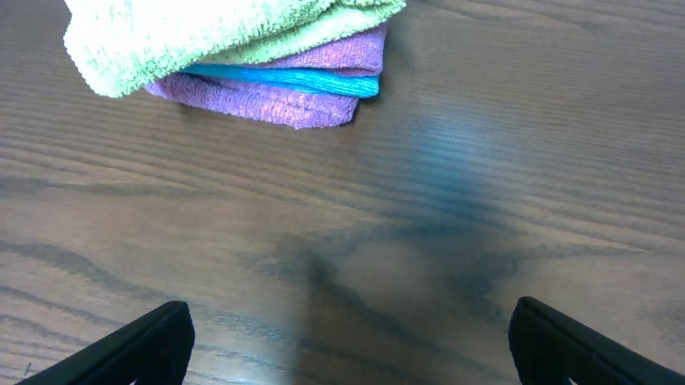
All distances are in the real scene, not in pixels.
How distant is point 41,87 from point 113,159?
9.9 centimetres

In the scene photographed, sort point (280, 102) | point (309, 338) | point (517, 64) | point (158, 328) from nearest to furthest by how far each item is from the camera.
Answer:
point (158, 328) < point (309, 338) < point (280, 102) < point (517, 64)

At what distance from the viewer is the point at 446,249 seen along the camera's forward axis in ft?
0.651

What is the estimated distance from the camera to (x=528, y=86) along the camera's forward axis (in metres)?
0.246

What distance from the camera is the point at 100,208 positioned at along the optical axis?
21.5 centimetres

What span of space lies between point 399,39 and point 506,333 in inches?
8.54

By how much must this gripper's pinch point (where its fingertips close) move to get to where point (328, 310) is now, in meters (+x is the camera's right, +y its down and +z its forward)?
(-0.008, 0.029, 0.091)

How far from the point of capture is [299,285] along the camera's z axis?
19.2 centimetres

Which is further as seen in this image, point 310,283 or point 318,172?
point 318,172

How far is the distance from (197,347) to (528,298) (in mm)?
164

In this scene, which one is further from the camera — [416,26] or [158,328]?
[416,26]

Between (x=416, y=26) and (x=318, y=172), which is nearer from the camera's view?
(x=318, y=172)

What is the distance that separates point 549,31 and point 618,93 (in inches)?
2.77

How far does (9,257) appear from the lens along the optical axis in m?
0.204

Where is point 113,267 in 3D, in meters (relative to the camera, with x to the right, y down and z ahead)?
(-0.134, 0.043, 0.200)

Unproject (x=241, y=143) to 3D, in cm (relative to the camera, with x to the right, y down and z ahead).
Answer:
(-7.0, -3.3, 23.2)

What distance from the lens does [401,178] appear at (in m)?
0.219

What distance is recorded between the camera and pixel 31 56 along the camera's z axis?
273 millimetres

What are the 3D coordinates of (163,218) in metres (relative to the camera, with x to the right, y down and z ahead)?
(-0.111, 0.016, 0.211)

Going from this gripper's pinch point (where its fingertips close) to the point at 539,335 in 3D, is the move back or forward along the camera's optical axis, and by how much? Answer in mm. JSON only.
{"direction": "back", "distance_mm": 20}

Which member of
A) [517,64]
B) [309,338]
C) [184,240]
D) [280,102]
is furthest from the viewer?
[517,64]

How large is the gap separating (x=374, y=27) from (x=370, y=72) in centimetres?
2.6

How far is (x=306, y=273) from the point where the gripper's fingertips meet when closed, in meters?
0.103

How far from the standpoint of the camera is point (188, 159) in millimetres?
228

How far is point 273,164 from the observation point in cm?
22.5

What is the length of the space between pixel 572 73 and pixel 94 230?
0.338 meters

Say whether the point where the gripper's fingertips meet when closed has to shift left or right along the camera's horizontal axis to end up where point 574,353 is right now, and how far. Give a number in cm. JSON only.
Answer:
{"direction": "right", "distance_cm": 4.4}
